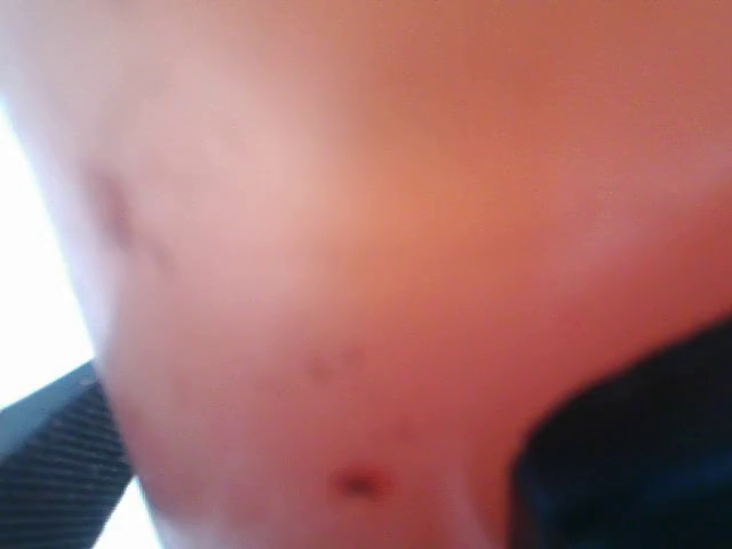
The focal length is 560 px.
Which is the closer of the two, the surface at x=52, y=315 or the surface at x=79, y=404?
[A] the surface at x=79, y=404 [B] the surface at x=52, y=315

A

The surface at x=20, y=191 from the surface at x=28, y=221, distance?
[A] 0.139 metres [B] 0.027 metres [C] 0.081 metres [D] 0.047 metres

B

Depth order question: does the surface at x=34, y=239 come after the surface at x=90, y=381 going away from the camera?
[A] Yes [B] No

A

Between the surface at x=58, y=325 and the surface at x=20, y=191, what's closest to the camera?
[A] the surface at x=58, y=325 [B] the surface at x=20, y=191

A

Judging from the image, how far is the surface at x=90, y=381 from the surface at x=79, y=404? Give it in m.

0.004 metres.

